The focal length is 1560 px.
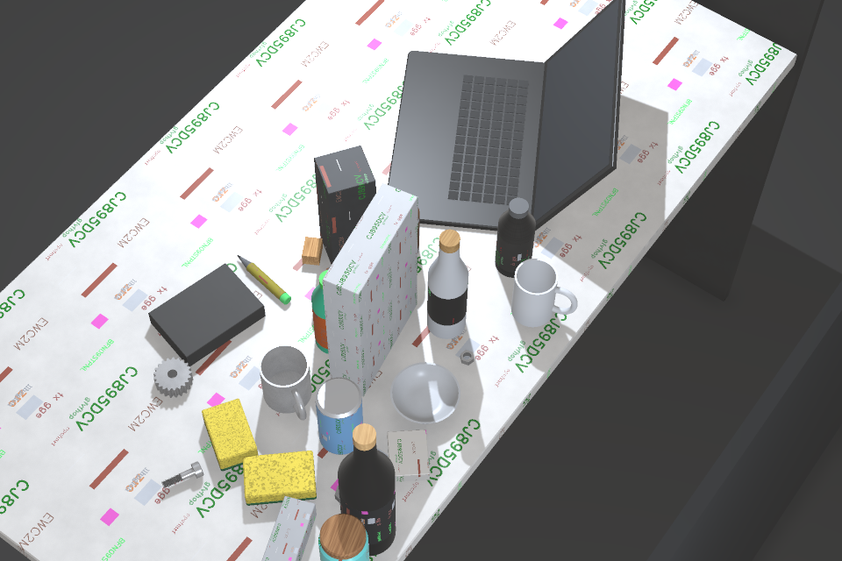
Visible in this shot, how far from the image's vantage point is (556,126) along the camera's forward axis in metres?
2.541

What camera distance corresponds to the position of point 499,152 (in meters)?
2.572

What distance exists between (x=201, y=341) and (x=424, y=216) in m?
0.417

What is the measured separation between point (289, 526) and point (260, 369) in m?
0.238

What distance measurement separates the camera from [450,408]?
7.575 ft

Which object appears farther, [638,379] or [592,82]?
[638,379]

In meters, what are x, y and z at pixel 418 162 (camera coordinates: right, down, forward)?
(-0.004, -0.194, 2.559)

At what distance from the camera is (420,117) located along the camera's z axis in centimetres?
261.1

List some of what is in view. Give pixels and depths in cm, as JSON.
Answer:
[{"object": "bottle", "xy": [447, 288], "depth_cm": 227.2}, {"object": "laptop", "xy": [510, 128], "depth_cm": 259.8}]

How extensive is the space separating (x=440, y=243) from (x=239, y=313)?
1.191ft

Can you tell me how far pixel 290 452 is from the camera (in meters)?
2.251

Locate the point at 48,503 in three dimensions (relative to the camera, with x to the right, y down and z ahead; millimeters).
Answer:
(-535, 321, 2235)

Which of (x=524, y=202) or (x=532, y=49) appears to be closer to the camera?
(x=524, y=202)

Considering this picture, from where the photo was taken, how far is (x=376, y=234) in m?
2.147

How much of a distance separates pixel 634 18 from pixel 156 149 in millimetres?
869

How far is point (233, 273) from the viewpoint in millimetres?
2414

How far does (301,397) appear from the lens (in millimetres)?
2294

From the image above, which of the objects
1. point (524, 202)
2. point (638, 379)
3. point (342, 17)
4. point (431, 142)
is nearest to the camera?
point (524, 202)
